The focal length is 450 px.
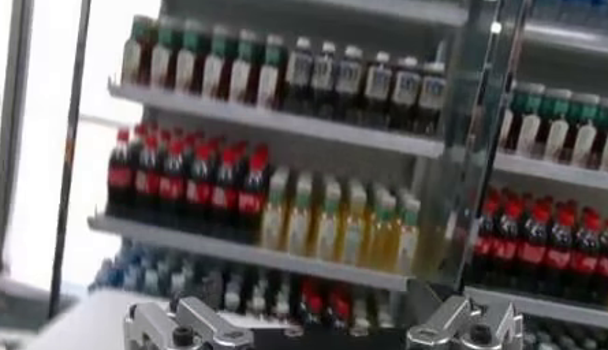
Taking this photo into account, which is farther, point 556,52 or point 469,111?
point 556,52

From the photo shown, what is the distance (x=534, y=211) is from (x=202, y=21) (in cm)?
114.1

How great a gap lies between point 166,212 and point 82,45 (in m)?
0.458

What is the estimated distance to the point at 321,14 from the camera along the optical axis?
1291 millimetres

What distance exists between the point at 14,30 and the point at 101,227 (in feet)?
3.481

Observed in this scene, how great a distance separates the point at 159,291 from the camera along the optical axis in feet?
3.997

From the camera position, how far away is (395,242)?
1.189m

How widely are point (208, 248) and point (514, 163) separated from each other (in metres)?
0.819

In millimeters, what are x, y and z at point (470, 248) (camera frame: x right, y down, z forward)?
(395, 173, 1072)

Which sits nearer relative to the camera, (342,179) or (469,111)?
(469,111)

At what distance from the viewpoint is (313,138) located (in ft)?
4.728

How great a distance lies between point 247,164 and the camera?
4.010 feet

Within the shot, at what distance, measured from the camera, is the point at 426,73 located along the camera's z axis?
117.9 cm

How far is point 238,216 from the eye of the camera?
119.4 centimetres

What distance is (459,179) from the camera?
1059mm

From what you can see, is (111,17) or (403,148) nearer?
(403,148)

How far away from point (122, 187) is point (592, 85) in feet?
4.732

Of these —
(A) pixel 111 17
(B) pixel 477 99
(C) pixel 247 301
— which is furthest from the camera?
(A) pixel 111 17

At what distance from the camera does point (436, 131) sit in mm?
1189

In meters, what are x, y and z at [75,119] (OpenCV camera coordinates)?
(-0.546, -0.132, 1.057)

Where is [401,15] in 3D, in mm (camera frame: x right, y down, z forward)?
(242, -397, 1124)

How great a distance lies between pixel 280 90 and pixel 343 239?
42.5 centimetres

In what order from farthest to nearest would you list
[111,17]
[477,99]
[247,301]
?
[111,17], [247,301], [477,99]
